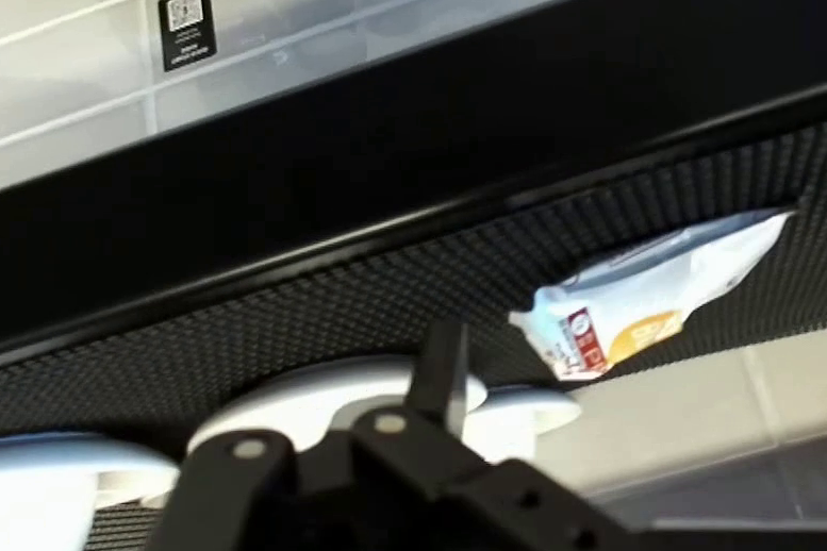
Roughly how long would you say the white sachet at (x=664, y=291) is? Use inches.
3.2 in
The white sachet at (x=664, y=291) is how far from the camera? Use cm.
23.4 cm
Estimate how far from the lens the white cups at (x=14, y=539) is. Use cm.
28.3 cm
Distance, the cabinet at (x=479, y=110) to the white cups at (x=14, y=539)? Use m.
0.239 m
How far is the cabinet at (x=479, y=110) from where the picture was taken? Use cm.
19.5 cm
